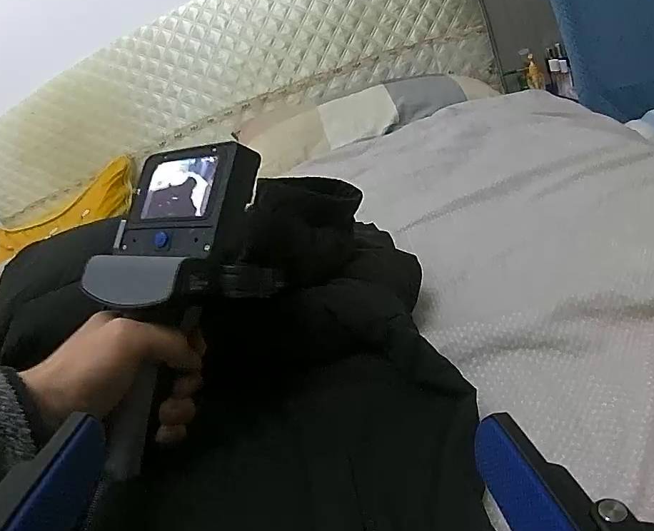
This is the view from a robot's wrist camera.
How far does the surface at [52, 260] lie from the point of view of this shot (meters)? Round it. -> About 0.36 meters from the camera.
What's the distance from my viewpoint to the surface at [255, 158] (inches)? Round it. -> Somewhere near 11 inches.
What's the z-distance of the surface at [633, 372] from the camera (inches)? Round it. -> I'd estimate 10 inches.
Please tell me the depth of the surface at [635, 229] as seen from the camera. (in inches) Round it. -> The camera is 15 inches from the surface at [635, 229].
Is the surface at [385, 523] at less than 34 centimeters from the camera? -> yes
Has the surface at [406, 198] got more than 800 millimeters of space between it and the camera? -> no
